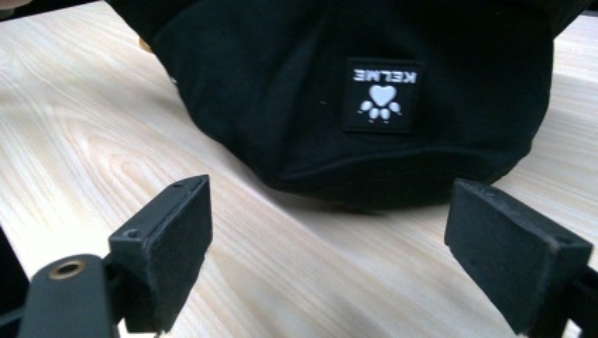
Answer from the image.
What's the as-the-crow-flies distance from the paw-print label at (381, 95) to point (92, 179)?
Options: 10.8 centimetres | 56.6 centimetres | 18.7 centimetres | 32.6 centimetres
18.7 centimetres
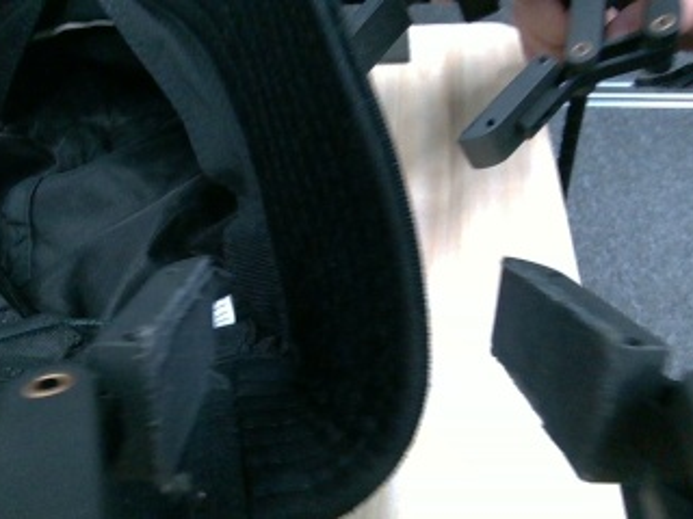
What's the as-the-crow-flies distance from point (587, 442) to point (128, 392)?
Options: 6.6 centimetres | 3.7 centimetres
6.6 centimetres
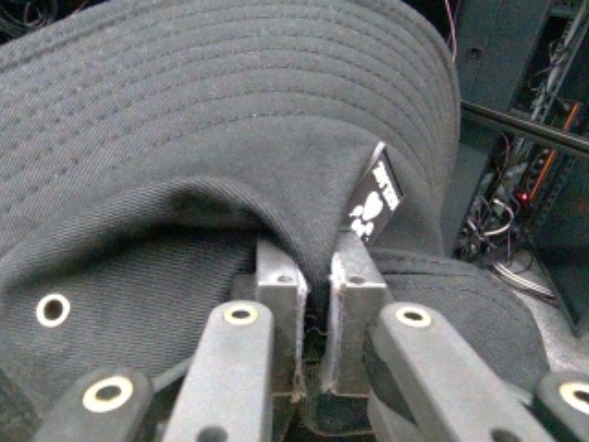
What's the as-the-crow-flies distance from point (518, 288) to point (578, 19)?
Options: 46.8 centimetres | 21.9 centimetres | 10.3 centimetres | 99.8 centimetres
99.8 centimetres
